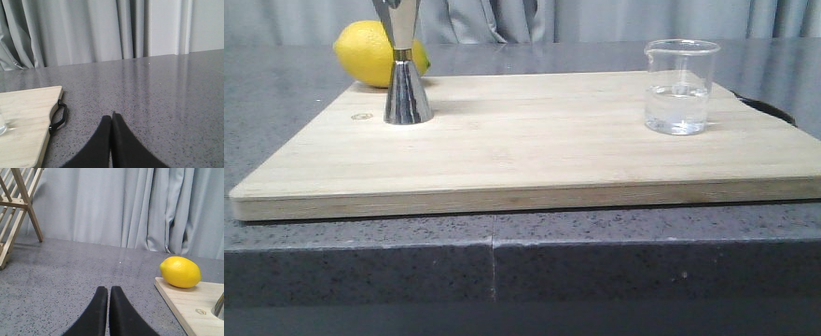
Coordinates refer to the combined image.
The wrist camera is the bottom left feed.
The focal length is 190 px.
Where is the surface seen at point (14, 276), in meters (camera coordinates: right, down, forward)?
(-0.204, 0.052, 0.401)

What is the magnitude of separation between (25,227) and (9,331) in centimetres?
57.0

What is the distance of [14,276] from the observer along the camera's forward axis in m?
0.40

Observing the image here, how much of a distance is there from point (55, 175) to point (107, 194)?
0.661 ft

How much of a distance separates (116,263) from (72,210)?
318mm

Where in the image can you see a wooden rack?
[9,207]

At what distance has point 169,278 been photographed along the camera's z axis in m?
0.40

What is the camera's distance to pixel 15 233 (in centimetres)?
46.5

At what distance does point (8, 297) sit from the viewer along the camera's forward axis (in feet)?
1.07

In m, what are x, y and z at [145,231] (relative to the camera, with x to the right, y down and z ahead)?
(0.136, -0.085, 0.772)

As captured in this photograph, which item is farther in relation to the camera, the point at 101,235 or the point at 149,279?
the point at 101,235

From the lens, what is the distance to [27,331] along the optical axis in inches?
10.12

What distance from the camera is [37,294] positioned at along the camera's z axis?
0.35 metres

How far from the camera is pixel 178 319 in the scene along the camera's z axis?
330 millimetres

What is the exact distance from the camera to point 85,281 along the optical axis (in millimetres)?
430

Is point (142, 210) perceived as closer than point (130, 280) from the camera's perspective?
No

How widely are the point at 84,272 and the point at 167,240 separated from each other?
428mm

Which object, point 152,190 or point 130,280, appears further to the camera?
point 152,190
